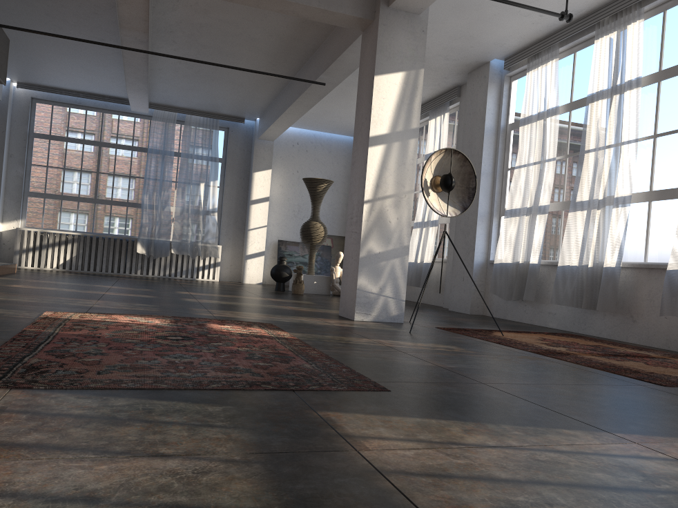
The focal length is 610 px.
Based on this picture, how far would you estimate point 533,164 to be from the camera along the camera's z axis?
860 cm

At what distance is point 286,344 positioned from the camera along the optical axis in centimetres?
419

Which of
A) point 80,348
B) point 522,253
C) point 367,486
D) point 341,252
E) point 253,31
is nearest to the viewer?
point 367,486

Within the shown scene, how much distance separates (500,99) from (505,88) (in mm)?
179

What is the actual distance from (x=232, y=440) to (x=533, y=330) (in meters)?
5.85

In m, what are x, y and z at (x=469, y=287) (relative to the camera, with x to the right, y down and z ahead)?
(2.05, 0.53, 9.49)

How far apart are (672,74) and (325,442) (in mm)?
6287

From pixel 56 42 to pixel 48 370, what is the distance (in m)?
9.53

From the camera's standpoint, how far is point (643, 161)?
6.72 metres

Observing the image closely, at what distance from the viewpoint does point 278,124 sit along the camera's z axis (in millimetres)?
13024

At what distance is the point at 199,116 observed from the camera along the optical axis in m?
14.6

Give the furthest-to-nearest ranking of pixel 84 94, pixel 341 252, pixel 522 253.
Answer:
pixel 84 94 > pixel 341 252 > pixel 522 253

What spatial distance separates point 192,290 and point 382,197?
4.39m

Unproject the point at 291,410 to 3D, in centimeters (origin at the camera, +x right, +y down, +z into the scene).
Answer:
(-18, 60, 235)

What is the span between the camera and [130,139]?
14410 millimetres

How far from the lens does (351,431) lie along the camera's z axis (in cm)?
211

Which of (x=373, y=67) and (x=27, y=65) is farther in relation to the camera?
(x=27, y=65)

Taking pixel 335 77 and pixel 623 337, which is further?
pixel 335 77

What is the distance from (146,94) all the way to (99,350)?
9256 millimetres

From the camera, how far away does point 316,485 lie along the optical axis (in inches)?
61.5

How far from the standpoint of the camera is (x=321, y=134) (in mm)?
15795

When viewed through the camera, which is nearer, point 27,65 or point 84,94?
point 27,65

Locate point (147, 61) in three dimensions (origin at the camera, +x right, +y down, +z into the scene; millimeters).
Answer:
(-2948, -2960, 9624)
